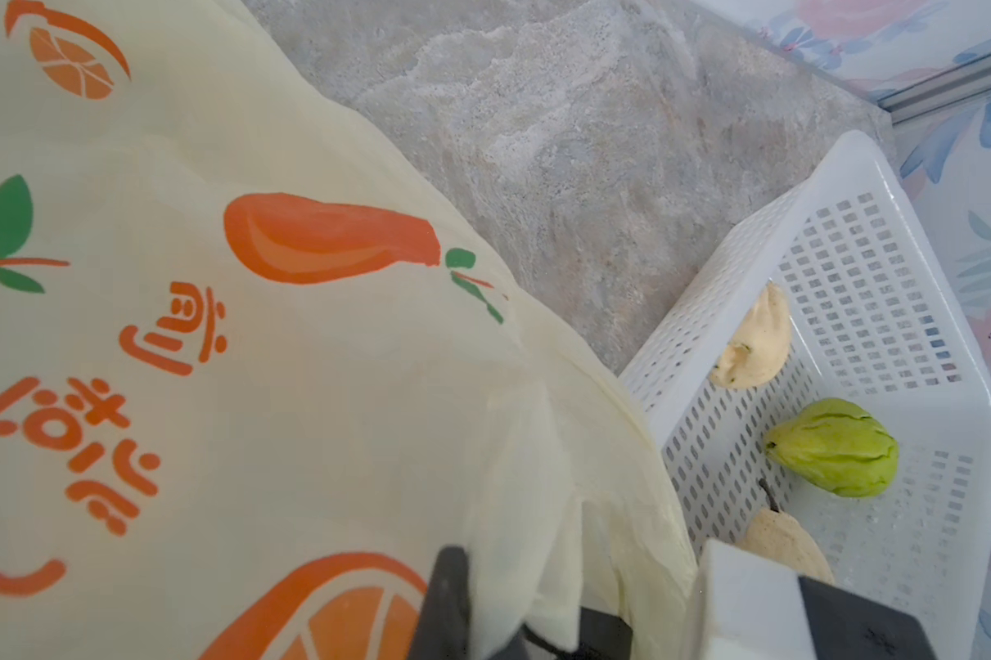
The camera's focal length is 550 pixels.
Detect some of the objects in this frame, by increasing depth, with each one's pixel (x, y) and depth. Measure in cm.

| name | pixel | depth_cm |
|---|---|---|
| beige pear | [759, 348] | 35.7 |
| green chayote | [835, 445] | 40.0 |

